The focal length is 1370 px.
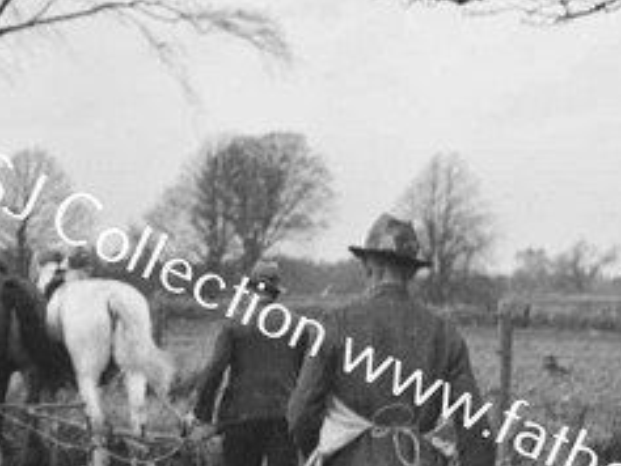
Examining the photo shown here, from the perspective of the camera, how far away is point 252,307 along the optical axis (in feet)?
24.8

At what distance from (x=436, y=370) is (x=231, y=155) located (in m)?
48.7

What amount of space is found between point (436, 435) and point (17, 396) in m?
7.99

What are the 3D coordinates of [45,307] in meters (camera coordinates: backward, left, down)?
(-10.38, 2.01, 0.57)

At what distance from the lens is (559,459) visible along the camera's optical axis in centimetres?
948

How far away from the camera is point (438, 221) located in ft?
212

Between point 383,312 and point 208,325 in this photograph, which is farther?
point 208,325

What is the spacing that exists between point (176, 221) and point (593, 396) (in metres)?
40.4

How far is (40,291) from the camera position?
10773 mm

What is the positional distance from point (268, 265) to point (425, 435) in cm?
306

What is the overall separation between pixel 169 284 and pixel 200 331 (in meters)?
3.30

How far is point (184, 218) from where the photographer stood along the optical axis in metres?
56.2

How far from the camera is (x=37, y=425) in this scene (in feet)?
33.7

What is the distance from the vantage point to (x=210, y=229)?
164ft

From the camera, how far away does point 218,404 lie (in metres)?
7.50

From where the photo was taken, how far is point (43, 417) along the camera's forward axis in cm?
973

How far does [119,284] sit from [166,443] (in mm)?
1581

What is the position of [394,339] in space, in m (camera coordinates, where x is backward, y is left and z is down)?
(-4.74, -0.29, 0.37)

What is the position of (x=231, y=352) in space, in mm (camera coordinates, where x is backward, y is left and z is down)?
(-7462, 430, 653)
